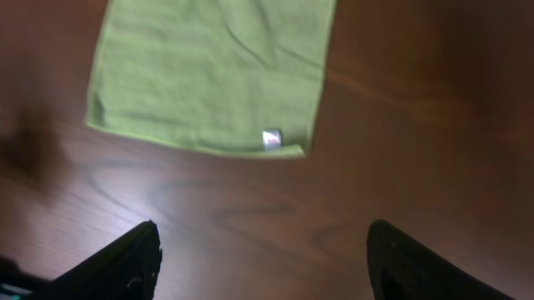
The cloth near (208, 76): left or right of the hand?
Left
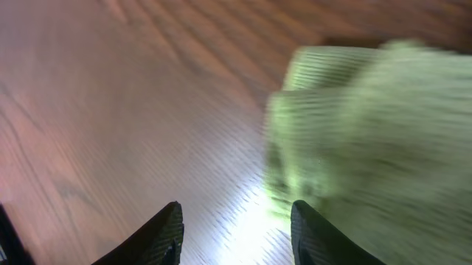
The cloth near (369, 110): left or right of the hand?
Right
